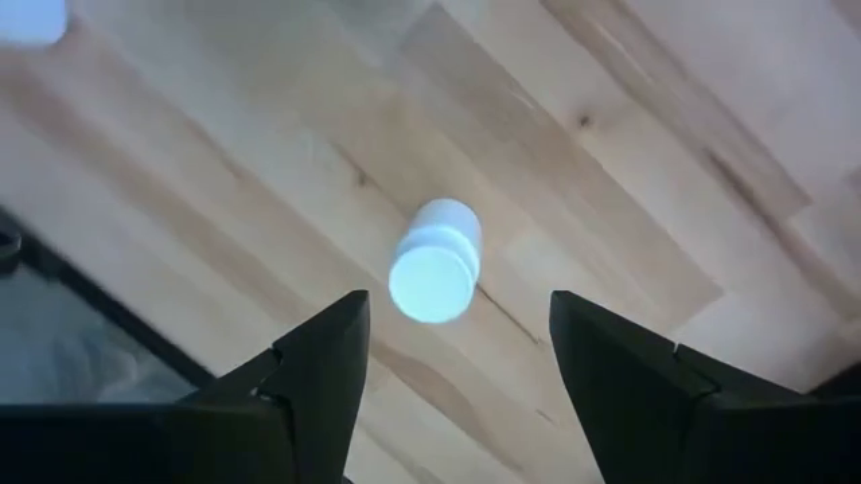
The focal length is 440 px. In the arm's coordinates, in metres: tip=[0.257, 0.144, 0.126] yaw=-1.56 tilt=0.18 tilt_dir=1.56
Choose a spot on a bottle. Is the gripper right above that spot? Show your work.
Bottle: pixel (437, 262)
Spot straight below the gripper: (492, 188)
Gap right in the picture ~ -0.018 m
Gap up in the picture ~ -0.014 m
Picture right, in the arm's axes = (cos(yaw), sin(yaw)) = (cos(-1.56), sin(-1.56)) = (0.011, -1.000)
Picture up, in the arm's axes = (-sin(yaw), cos(yaw)) = (1.000, 0.011)
Move = gap right * picture right + gap up * picture up = -0.018 * (0.011, -1.000) + (-0.014) * (1.000, 0.011) = (-0.014, 0.018) m
Target = tip + move = (0.257, 0.144) + (-0.014, 0.018) = (0.243, 0.162) m
Distance to move = sqrt((-0.014)**2 + 0.018**2) = 0.023 m
Lined up (within 0.02 m)? 0.023 >= 0.02, so no
